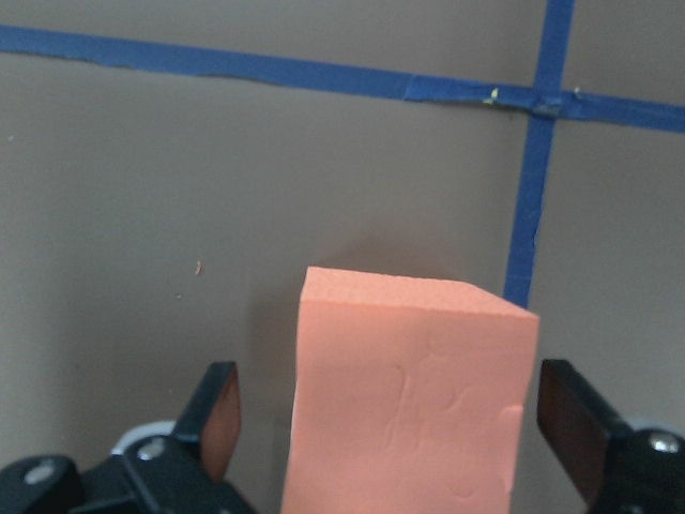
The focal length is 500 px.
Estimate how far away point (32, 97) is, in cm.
17.1
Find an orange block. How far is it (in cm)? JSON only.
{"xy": [414, 366], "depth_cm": 12.5}
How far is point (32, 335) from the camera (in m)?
0.179
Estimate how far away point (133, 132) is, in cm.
17.4
